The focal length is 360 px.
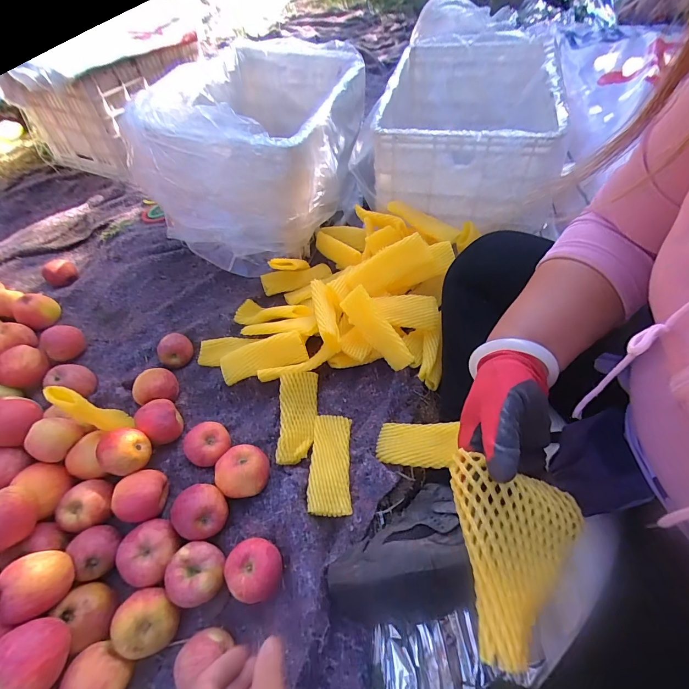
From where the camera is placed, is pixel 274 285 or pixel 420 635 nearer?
pixel 420 635

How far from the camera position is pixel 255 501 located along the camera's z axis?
1.818 ft

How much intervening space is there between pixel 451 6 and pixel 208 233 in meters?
1.81

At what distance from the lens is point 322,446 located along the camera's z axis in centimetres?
56.9

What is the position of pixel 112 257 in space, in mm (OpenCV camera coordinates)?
(-569, -214, 890)

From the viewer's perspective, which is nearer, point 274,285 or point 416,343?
point 416,343

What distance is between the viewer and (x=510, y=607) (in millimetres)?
252

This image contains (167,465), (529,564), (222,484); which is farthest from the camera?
(167,465)

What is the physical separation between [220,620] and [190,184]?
0.69m

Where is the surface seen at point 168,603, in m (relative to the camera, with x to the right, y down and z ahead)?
(-0.222, 0.326, 0.456)

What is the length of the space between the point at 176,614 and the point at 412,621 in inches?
11.90

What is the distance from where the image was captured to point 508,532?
10.78 inches

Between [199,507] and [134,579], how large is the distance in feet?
0.37

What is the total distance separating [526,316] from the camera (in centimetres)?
38.0

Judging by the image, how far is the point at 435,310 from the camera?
63.4 centimetres

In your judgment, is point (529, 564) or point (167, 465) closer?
point (529, 564)

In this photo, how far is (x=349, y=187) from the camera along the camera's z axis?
86.2 cm

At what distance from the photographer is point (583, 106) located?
35.95 inches

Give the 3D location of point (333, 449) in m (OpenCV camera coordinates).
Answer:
(-0.017, 0.163, 0.563)

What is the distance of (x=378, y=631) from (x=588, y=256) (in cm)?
50.9

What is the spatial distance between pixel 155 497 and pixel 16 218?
1076 mm

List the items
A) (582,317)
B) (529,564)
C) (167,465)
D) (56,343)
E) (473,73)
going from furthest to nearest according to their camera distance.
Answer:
(473,73) > (56,343) > (167,465) > (582,317) > (529,564)

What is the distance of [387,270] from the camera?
0.64m
